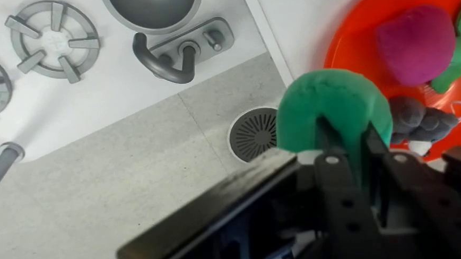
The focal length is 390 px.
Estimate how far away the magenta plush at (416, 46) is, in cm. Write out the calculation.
Real span ≈ 5.5 cm
Opposite edges: (385, 64), (453, 26)
Span in pixels = √((453 − 385)² + (64 − 26)²) = 78 px
Depth = focal length × real span ÷ span in pixels = 390 × 5.5 ÷ 78 = 27.5 cm
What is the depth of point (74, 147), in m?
1.241
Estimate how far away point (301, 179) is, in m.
0.125
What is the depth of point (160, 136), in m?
1.266
